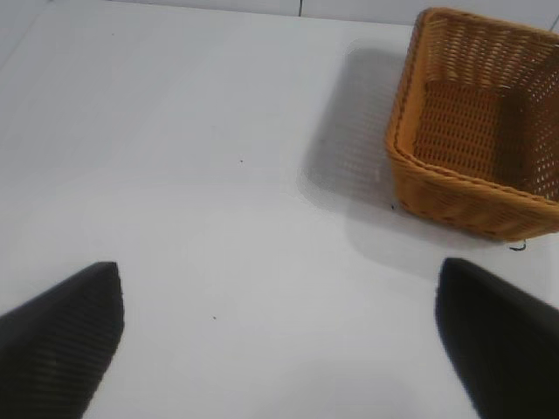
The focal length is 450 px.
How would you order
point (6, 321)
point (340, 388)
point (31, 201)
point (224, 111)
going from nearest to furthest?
point (6, 321), point (340, 388), point (31, 201), point (224, 111)

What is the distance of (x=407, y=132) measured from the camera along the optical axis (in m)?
0.433

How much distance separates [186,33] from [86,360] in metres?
0.580

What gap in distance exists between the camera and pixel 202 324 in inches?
14.12

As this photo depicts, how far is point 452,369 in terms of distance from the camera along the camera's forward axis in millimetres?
352

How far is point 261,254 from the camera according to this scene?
404mm

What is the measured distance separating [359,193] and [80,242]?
26.5 cm

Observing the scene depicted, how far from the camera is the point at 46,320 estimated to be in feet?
0.287

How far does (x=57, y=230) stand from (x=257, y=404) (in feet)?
0.758

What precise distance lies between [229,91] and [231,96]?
10mm

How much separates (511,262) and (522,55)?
24.7 cm

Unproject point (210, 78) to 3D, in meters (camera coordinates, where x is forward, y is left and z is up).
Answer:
(0.556, 0.092, 0.146)

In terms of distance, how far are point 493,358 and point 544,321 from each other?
17 millimetres

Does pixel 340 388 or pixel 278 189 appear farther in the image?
pixel 278 189

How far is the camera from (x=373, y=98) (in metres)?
0.559

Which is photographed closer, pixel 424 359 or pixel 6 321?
pixel 6 321

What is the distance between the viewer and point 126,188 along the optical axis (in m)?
0.439

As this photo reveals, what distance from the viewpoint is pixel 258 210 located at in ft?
1.428

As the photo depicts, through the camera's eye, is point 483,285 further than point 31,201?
No

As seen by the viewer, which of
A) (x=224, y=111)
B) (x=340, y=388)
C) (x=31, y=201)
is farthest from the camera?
(x=224, y=111)

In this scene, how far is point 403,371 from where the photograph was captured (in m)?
0.348

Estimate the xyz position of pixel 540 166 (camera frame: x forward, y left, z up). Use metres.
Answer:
(0.459, -0.258, 0.032)

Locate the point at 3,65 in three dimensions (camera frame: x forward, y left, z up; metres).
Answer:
(0.540, 0.334, 0.158)
